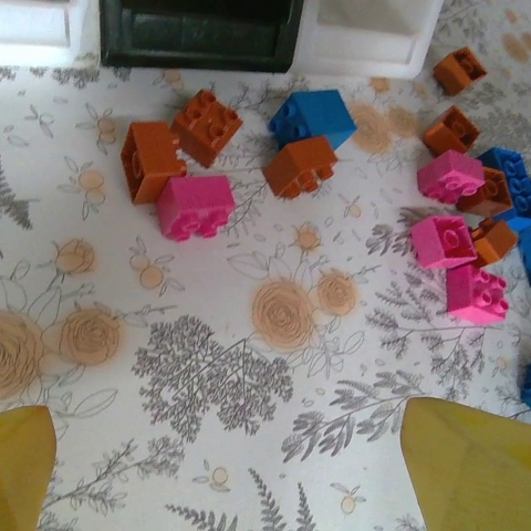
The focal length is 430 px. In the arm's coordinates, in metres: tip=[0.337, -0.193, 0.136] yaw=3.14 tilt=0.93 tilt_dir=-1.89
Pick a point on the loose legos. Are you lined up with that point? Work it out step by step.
Loose legos: pixel (194, 206)
Where the gripper would land if lowered straight down: (127, 440)
Gap right in the picture ≈ 0.018 m
Gap up in the picture ≈ 0.105 m
Picture right, in the arm's axes = (cos(yaw), sin(yaw)) = (cos(3.14), sin(3.14)) = (-1.000, 0.002)
Picture up, in the arm's axes = (-sin(yaw), cos(yaw)) = (-0.002, -1.000)
Move = gap right × picture right + gap up × picture up = 0.018 × (-1.000, 0.002) + 0.105 × (-0.002, -1.000) = (-0.018, -0.105) m
Target = tip + move = (0.337, -0.193) + (-0.018, -0.105) = (0.319, -0.298) m
Length of the move = √((-0.018)² + (-0.105)²) = 0.107 m
Lined up (within 0.02 m)? 0.107 ≥ 0.02, so no
